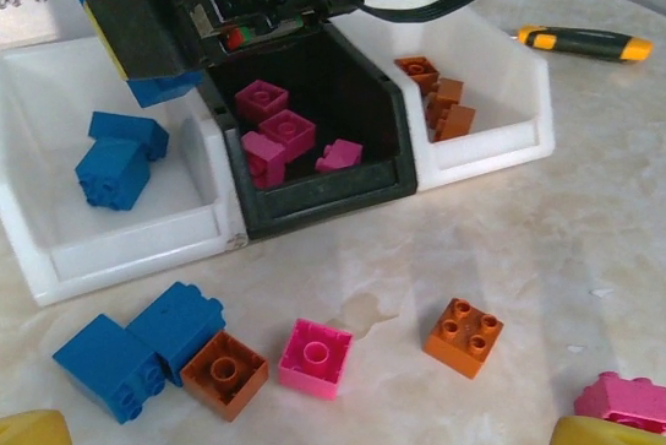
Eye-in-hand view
(1) Where should a robot be, right or left of the white rectangular plastic tray seen at [75, 249], to pull it away from the side edge of the picture it's nearest?
Solution: Right
(2) Is the white rectangular plastic tray seen at [75, 249] neither left of the centre nor in the exact middle of the photo?
Solution: No
